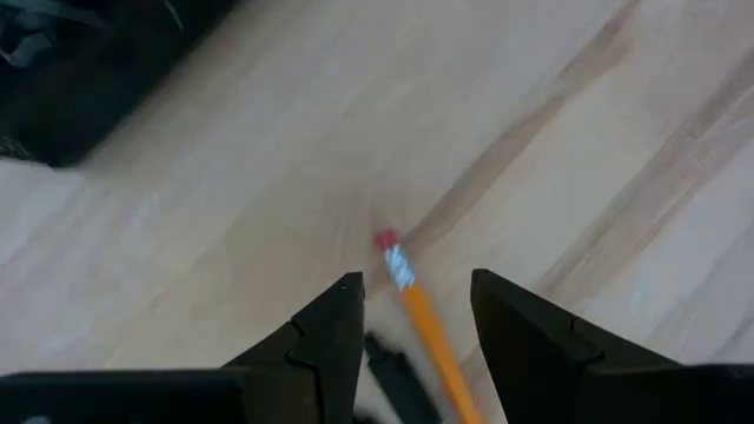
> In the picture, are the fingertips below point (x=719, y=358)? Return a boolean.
false
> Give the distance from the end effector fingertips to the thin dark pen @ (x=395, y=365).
4.2 cm
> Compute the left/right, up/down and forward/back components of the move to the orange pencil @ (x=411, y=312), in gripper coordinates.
0.1 cm to the right, 2.3 cm down, 1.8 cm forward
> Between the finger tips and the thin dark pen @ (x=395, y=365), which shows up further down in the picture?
the thin dark pen @ (x=395, y=365)
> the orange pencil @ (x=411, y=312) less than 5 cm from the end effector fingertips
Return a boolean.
true
